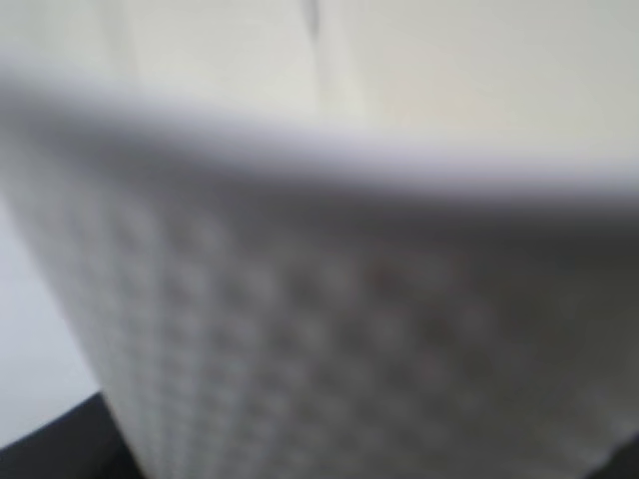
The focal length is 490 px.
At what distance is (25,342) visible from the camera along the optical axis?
28.2 cm

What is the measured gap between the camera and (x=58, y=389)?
252 mm

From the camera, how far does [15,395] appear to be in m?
0.250

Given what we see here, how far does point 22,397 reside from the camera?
0.815ft

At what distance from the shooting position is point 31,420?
237 mm
